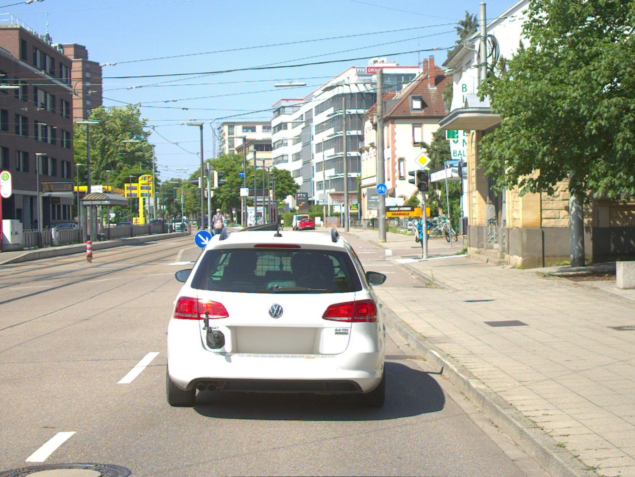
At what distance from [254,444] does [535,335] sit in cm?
785

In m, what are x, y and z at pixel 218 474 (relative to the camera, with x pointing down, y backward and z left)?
(1.41, -8.23, 0.60)

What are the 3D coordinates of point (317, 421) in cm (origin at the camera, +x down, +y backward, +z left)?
(140, -1045, 0)

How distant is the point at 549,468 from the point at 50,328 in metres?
12.4

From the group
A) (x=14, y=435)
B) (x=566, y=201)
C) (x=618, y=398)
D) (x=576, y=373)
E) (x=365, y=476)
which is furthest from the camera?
(x=566, y=201)

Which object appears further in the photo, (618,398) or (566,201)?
(566,201)

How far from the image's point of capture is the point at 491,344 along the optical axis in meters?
16.0

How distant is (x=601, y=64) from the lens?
27.8 metres

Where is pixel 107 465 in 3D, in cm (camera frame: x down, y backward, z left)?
(143, -864, 133)

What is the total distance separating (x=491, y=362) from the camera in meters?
14.0

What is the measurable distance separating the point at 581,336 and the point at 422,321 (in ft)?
11.3

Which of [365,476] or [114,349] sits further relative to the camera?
[114,349]

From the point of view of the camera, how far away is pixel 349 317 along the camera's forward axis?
9770mm

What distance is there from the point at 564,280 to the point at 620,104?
440cm

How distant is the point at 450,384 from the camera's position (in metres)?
13.2

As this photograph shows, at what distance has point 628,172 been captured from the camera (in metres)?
28.0

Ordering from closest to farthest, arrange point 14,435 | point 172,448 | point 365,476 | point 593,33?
point 365,476 → point 172,448 → point 14,435 → point 593,33

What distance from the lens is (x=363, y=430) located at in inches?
399

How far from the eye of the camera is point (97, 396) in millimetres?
11946

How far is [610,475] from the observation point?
25.2 feet

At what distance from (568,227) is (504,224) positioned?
748 centimetres

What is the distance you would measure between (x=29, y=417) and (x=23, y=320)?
1130cm

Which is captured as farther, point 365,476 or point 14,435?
point 14,435
